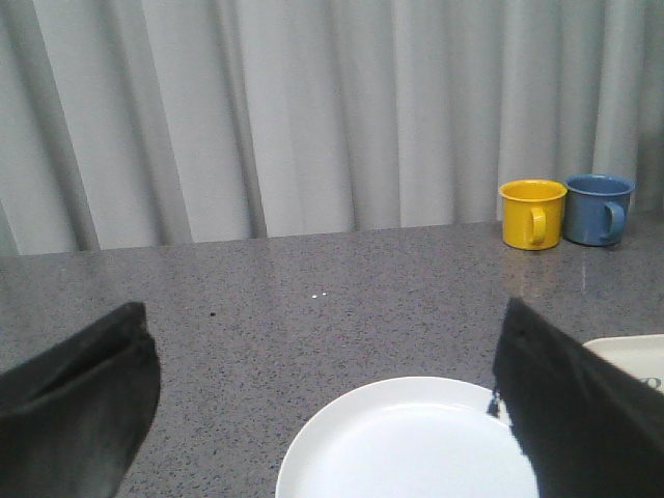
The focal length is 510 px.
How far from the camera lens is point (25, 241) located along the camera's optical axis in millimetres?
784

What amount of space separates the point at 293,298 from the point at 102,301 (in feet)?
0.799

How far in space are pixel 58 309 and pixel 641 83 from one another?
2.553 feet

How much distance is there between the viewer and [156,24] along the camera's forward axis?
65.7cm

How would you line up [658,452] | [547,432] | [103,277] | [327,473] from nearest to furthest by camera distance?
[658,452] → [547,432] → [327,473] → [103,277]

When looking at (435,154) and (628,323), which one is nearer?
(628,323)

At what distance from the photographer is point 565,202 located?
63.0cm

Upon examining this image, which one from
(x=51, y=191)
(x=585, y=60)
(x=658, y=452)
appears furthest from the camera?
(x=51, y=191)

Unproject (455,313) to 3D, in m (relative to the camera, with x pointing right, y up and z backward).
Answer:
(0.125, -0.089, -0.518)

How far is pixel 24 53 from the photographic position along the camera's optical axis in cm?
70.1

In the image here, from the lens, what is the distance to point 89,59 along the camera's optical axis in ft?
2.229

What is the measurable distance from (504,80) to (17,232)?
0.739m

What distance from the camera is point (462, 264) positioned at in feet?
2.023

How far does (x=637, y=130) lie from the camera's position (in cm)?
66.5

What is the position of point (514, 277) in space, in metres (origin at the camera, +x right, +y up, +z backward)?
(0.203, -0.058, -0.573)

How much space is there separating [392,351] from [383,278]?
0.144m

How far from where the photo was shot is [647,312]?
1.578ft

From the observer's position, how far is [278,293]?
600 mm

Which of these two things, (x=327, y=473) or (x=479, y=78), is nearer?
(x=327, y=473)

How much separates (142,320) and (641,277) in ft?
1.889

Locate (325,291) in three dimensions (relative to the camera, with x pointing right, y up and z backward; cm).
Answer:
(-0.9, -7.6, -59.3)

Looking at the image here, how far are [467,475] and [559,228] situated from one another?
38.3 centimetres

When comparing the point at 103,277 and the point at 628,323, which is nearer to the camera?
the point at 628,323
